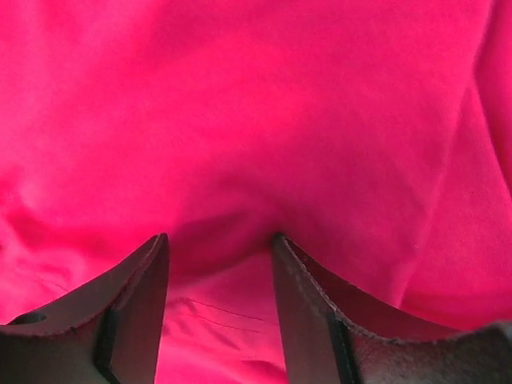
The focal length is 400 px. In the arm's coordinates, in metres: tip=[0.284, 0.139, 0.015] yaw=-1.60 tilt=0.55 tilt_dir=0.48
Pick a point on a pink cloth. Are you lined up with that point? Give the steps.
Pink cloth: pixel (94, 100)
Spot straight below the gripper: (220, 244)
Gap right in the image ≈ -0.043 m
Gap up in the image ≈ 0.052 m
Image right, in the arm's axes = (cos(yaw), sin(yaw)) = (cos(-1.60), sin(-1.60)) = (-0.029, -1.000)
Image up, in the arm's axes = (-sin(yaw), cos(yaw)) = (1.000, -0.029)
Move = gap right × image right + gap up × image up = -0.043 × (-0.029, -1.000) + 0.052 × (1.000, -0.029) = (0.053, 0.041) m
Target = tip + move = (0.284, 0.139) + (0.053, 0.041) = (0.337, 0.180) m
Length of the move = √(0.053² + 0.041²) = 0.067 m
Lined up (within 0.02 m)? 0.067 ≥ 0.02, so no
